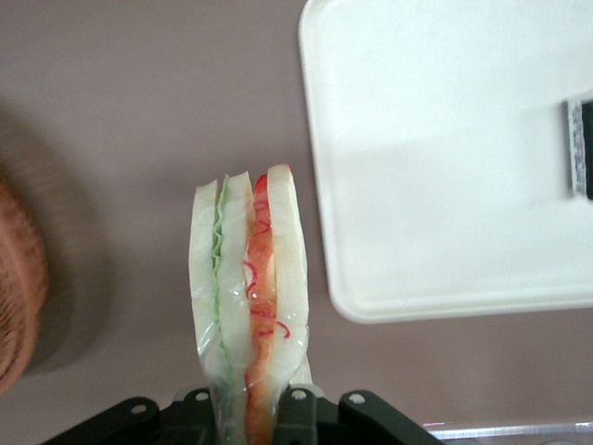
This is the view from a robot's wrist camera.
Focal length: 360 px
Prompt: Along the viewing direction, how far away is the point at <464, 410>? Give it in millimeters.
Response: 358

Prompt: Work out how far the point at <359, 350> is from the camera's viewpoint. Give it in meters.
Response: 0.344

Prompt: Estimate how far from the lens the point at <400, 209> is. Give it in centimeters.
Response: 29.4

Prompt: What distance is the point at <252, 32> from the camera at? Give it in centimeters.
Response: 26.1

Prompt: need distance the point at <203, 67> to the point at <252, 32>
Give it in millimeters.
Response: 45

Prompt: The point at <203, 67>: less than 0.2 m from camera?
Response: No.

